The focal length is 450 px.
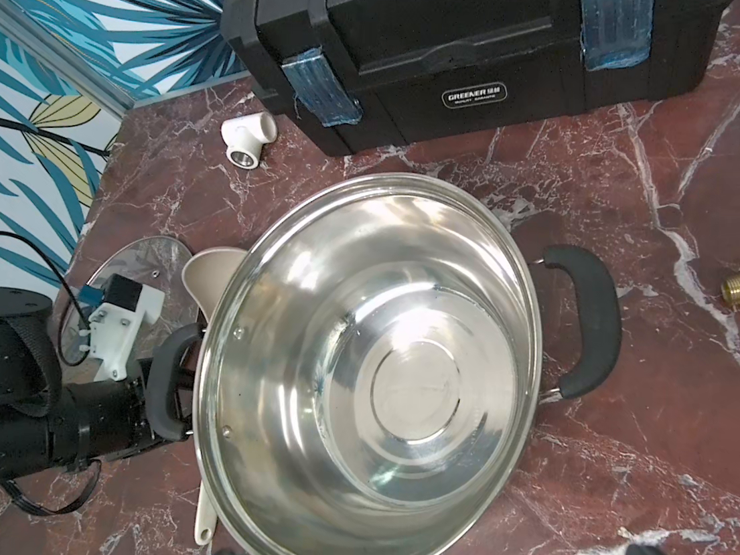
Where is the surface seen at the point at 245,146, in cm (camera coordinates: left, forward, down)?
(14.8, 59.9, -14.8)

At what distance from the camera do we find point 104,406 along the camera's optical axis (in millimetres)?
378

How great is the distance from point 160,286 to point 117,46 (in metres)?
0.388

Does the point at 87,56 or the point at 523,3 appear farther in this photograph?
the point at 87,56

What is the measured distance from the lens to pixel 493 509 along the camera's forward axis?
0.326 meters

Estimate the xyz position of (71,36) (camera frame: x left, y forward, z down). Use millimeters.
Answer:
(441, 775, -334)

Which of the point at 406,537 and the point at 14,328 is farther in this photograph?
the point at 14,328

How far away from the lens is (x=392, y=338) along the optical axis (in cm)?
42.5

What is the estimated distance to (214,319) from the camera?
0.372 meters

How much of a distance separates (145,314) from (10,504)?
35.9 centimetres

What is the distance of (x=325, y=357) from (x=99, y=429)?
18.4 centimetres

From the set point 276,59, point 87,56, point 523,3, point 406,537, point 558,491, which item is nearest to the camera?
point 406,537

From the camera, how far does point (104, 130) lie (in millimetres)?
868

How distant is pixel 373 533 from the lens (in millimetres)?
309

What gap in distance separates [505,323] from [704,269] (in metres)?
0.157

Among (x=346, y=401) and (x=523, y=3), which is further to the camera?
(x=346, y=401)

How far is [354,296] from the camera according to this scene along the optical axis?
0.432 m

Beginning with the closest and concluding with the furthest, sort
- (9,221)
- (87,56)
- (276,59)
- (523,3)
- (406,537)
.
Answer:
(406,537) → (523,3) → (276,59) → (9,221) → (87,56)

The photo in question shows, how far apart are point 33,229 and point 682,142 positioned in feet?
2.852

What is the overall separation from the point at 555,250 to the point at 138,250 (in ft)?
1.934

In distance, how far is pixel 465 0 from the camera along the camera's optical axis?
0.342 metres

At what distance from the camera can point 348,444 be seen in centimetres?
40.6

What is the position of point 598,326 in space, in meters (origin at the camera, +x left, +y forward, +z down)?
(-0.122, 0.225, 0.024)
